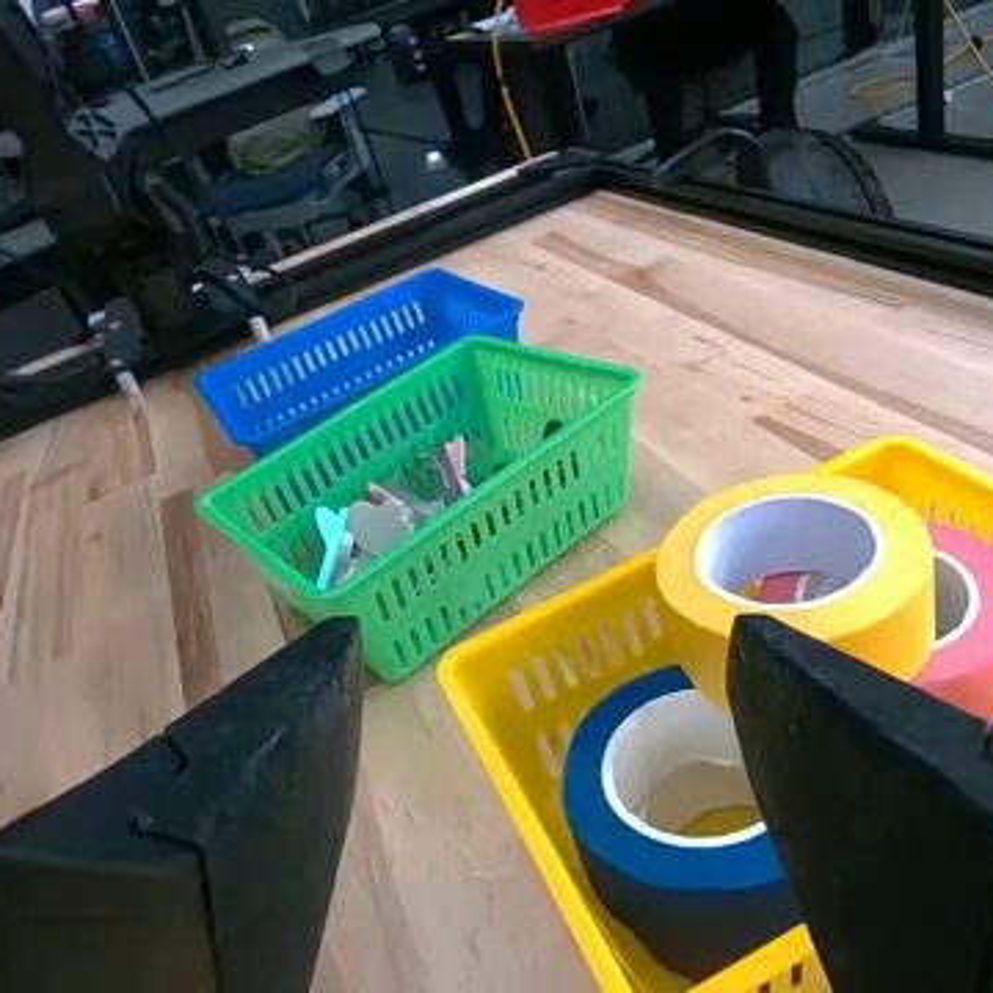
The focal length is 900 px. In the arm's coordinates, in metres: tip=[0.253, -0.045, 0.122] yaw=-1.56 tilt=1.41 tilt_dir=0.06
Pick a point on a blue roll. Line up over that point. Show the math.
Blue roll: pixel (666, 804)
Going straight down, the gripper lands: below the picture
Offset right in the picture ~ 0.004 m
Offset up in the picture ~ 0.060 m
Picture right, in the arm's axes = (cos(yaw), sin(yaw)) = (cos(-1.56), sin(-1.56)) = (0.011, -1.000)
Picture up, in the arm's axes = (-sin(yaw), cos(yaw)) = (1.000, 0.011)
Move = offset right * picture right + offset up * picture up = 0.004 * (0.011, -1.000) + 0.060 * (1.000, 0.011) = (0.060, -0.003) m
Target = tip + move = (0.253, -0.045) + (0.060, -0.003) = (0.313, -0.048) m
Distance to move = sqrt(0.060**2 + (-0.003)**2) = 0.060 m
Lined up to begin with (within 0.02 m)? 0.060 >= 0.02, so no
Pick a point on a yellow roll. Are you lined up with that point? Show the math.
Yellow roll: pixel (790, 555)
Going straight down, the gripper lands: below the picture
Offset right in the picture ~ 0.050 m
Offset up in the picture ~ 0.103 m
Picture right, in the arm's axes = (cos(yaw), sin(yaw)) = (cos(-1.56), sin(-1.56)) = (0.011, -1.000)
Picture up, in the arm's axes = (-sin(yaw), cos(yaw)) = (1.000, 0.011)
Move = offset right * picture right + offset up * picture up = 0.050 * (0.011, -1.000) + 0.103 * (1.000, 0.011) = (0.104, -0.049) m
Target = tip + move = (0.253, -0.045) + (0.104, -0.049) = (0.357, -0.094) m
Distance to move = sqrt(0.104**2 + (-0.049)**2) = 0.115 m
Lined up (within 0.02 m)? 0.115 >= 0.02, so no
